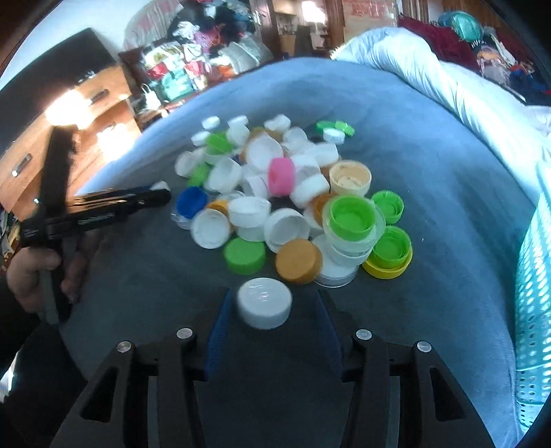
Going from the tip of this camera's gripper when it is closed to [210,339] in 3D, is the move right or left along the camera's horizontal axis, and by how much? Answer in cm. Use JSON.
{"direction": "left", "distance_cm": 2.6}

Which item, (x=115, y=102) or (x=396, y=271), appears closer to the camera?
(x=396, y=271)

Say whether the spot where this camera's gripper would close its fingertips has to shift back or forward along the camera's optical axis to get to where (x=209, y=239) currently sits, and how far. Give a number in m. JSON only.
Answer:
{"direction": "forward", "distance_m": 0.029}

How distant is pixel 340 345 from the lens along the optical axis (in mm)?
71

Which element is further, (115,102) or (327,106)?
(115,102)

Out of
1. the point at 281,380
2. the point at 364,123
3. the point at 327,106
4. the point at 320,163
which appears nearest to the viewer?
the point at 281,380

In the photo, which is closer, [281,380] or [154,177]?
[281,380]

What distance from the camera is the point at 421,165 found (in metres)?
0.213

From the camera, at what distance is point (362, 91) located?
0.409m

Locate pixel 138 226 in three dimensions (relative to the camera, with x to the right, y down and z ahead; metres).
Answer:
(-0.146, -0.014, 0.202)

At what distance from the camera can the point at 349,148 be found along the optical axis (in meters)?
0.243

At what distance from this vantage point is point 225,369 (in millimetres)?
112

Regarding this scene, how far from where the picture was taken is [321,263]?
5.09 inches

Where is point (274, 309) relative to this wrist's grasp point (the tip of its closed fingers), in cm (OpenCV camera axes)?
(0.1, 0.1, -2.0)

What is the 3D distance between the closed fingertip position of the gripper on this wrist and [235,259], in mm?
38

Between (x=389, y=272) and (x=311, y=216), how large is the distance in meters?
0.066

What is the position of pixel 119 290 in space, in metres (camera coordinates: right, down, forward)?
(-0.138, 0.047, 0.154)

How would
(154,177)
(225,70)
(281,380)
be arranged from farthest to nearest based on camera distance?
(225,70) > (154,177) > (281,380)

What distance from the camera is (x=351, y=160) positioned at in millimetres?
225

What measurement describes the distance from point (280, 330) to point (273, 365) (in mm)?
23

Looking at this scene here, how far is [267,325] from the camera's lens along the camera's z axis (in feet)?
0.370

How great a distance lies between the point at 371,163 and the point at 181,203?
21.1 centimetres

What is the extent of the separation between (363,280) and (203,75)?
1.491 meters

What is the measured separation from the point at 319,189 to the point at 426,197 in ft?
0.433

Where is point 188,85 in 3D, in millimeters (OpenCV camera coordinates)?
(-534, -989, 1026)

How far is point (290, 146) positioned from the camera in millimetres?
189

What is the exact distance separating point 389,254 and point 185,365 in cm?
13.6
